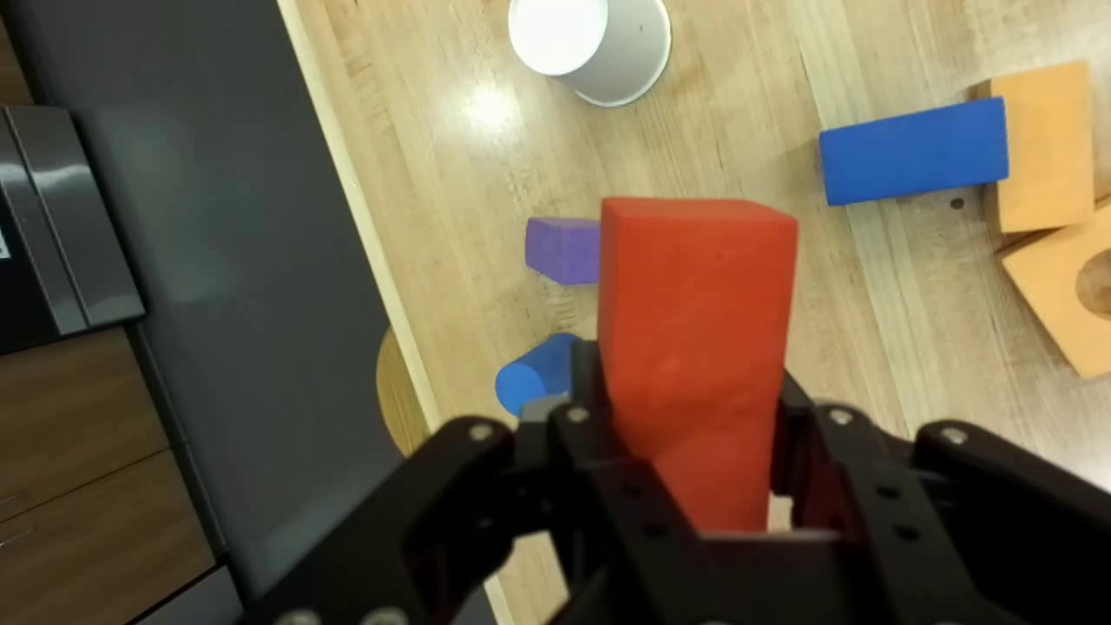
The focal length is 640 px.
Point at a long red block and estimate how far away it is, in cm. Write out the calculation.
Position in the image: (696, 263)
Edge pixels: (602, 361), (782, 367)
Apparent size = √((782 − 602)² + (367 − 361)²) = 180 px
Actual size ≈ 3.8 cm
Distance from the camera = focal length × actual size / apparent size = 640 × 3.8 / 180 = 13.5 cm
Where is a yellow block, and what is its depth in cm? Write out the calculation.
Position in the image: (1043, 198)
Edge pixels: (1033, 70), (1046, 228)
Apparent size = √((1046 − 1033)² + (228 − 70)²) = 159 px
Actual size ≈ 7.6 cm
Distance from the camera = focal length × actual size / apparent size = 640 × 7.6 / 159 = 30.6 cm
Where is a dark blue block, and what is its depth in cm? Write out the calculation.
Position in the image: (931, 150)
Edge pixels: (909, 114), (921, 192)
Apparent size = √((921 − 909)² + (192 − 114)²) = 79 px
Actual size ≈ 3.6 cm
Distance from the camera = focal length × actual size / apparent size = 640 × 3.6 / 79 = 29.2 cm
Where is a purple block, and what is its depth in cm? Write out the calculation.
Position in the image: (561, 240)
Edge pixels: (562, 218), (562, 284)
Apparent size = 284 − 218 = 66 px
Actual size ≈ 4.3 cm
Distance from the camera = focal length × actual size / apparent size = 640 × 4.3 / 66 = 41.7 cm
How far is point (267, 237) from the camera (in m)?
1.996
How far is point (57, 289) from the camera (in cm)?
206.7
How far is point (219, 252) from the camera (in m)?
2.101
